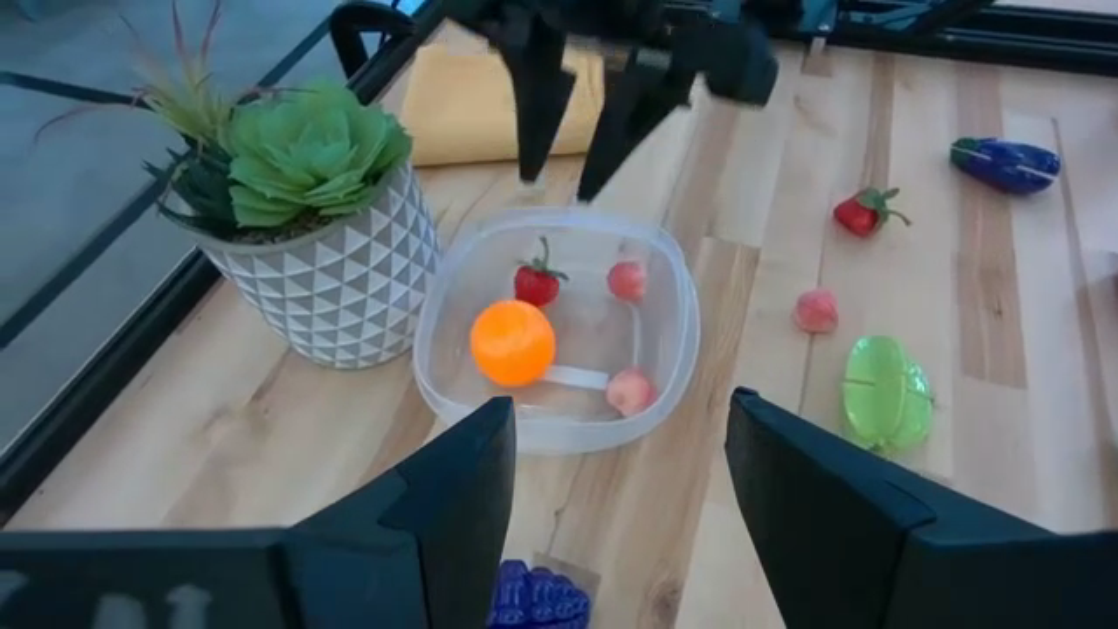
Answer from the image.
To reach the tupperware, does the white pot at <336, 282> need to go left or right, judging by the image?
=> right
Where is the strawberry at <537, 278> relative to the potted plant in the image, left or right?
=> right
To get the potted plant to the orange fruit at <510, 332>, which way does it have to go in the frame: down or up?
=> down
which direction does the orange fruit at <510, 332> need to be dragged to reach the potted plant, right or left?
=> left
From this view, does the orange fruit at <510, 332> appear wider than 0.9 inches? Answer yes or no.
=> yes
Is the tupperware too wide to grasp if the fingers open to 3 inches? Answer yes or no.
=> yes
